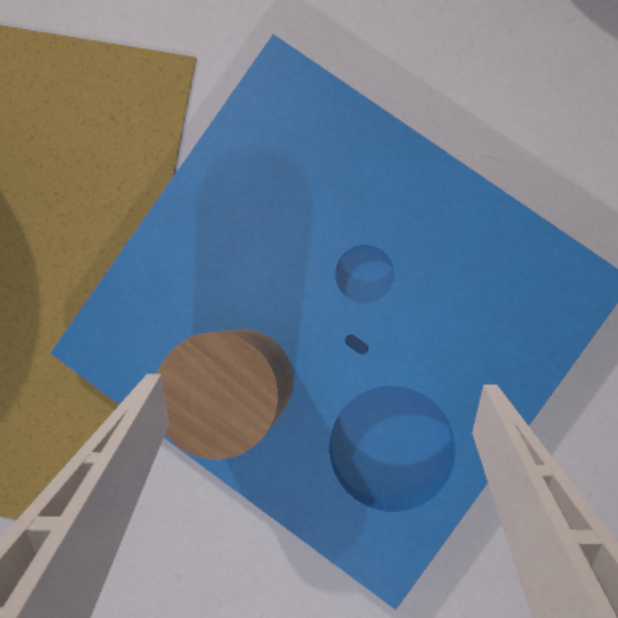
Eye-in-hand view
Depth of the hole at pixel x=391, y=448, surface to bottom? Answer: 11 mm
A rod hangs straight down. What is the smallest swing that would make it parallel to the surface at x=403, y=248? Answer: 90°
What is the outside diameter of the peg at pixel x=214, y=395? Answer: 43 mm
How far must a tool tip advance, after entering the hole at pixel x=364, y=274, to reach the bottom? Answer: 5 mm
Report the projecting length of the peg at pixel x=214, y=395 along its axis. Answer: 37 mm
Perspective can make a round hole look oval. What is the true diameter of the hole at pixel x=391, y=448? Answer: 51 mm
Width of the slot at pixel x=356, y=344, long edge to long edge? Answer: 5 mm
